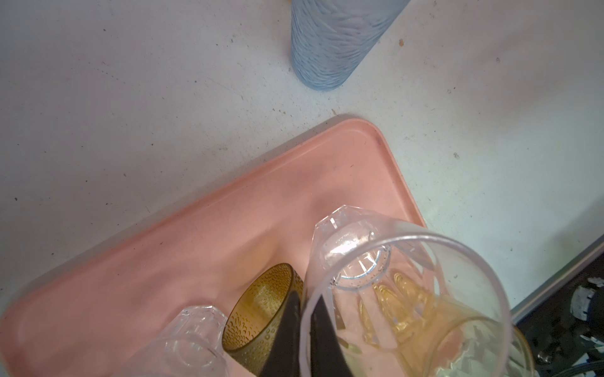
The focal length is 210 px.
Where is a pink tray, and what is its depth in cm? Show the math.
Location: (72, 330)
Edges: (176, 213), (222, 310)
Size in pixels = sqrt((222 - 176)^2 + (310 - 213)^2) = 107 px
Real size: about 9.9 cm
Distance = focal length * real size / size in pixels = 210 * 9.9 / 107 = 19.4 cm
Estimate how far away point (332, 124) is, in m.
0.227
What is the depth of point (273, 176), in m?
0.214
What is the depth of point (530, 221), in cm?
25.8
